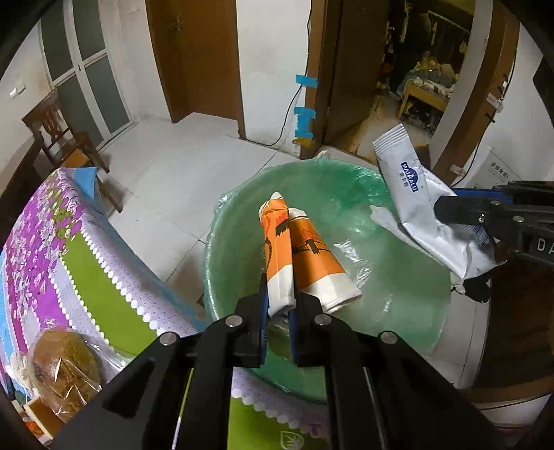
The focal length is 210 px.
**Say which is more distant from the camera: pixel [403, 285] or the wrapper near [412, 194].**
Pixel [403, 285] sits farther back.

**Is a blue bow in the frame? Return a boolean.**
False

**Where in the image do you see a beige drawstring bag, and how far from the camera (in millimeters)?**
I can't see the beige drawstring bag here.

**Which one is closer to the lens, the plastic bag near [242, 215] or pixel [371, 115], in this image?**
The plastic bag near [242, 215].

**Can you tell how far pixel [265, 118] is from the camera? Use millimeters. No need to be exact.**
Estimated at 1210 millimeters.

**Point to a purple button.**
This image doesn't seem to have a purple button in it.

